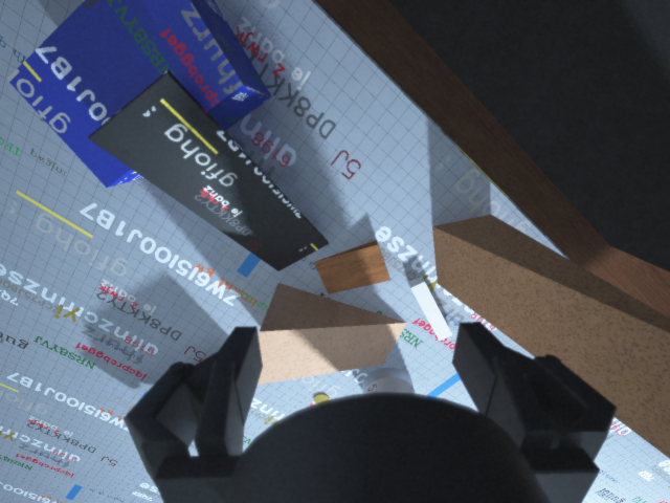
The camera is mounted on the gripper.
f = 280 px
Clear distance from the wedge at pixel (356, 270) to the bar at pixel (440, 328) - 2 cm
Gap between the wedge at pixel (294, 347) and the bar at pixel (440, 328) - 2 cm
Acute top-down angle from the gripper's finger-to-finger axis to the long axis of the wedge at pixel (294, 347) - 21°
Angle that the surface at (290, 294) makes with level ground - 90°
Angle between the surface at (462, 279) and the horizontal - 74°
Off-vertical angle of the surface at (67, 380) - 90°
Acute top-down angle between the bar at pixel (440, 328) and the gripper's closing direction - 60°
